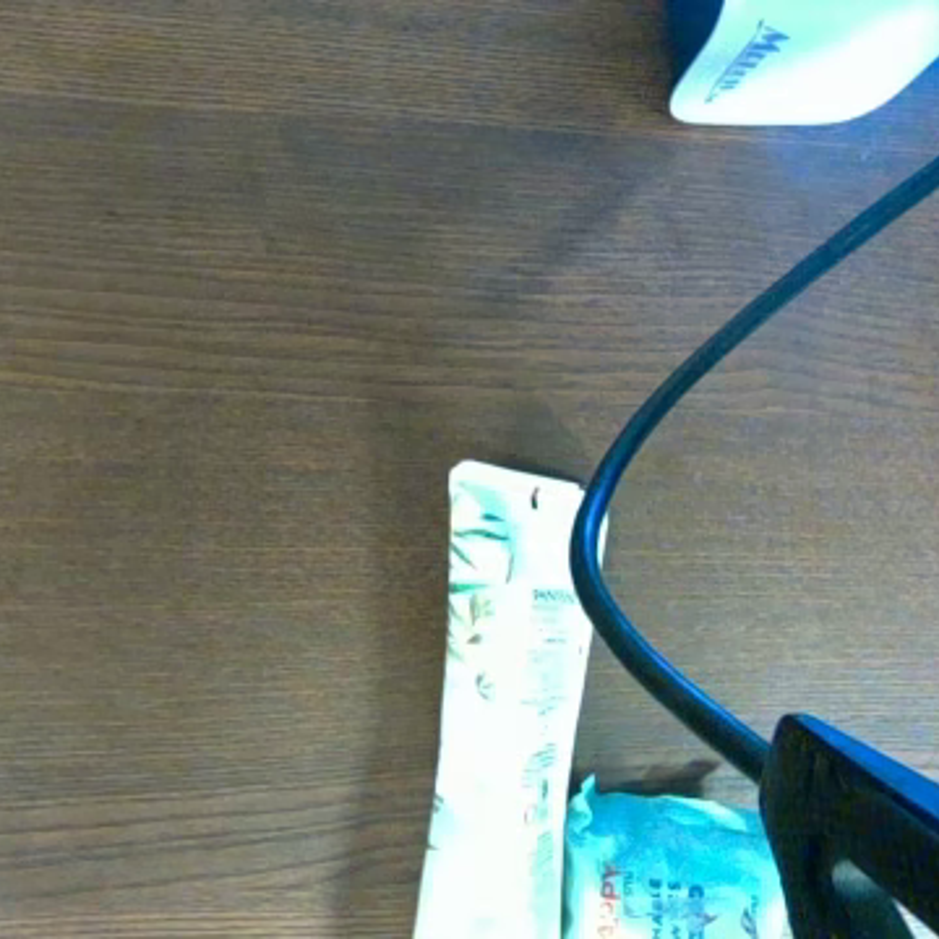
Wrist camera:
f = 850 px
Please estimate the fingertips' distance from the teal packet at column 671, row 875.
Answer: It measures 0.230 metres.
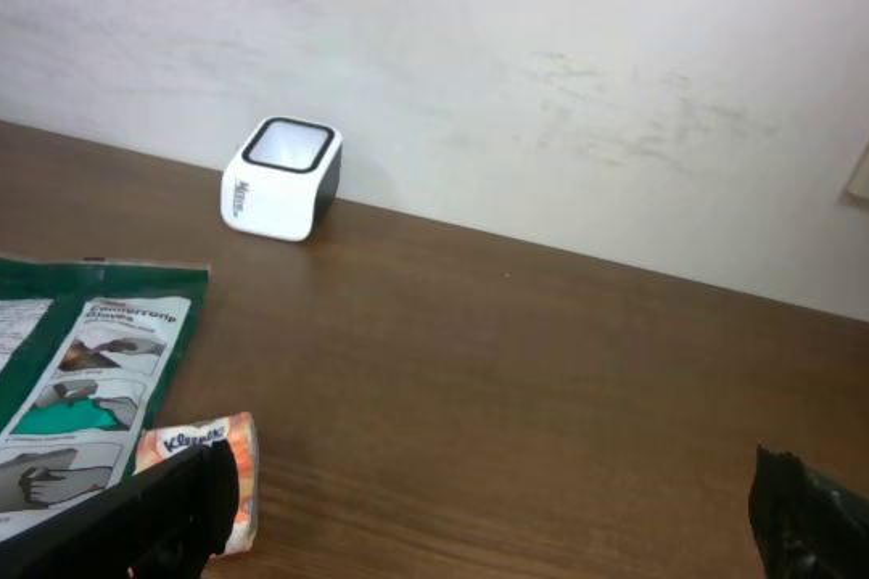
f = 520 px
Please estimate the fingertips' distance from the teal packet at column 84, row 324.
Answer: It measures 0.352 metres.
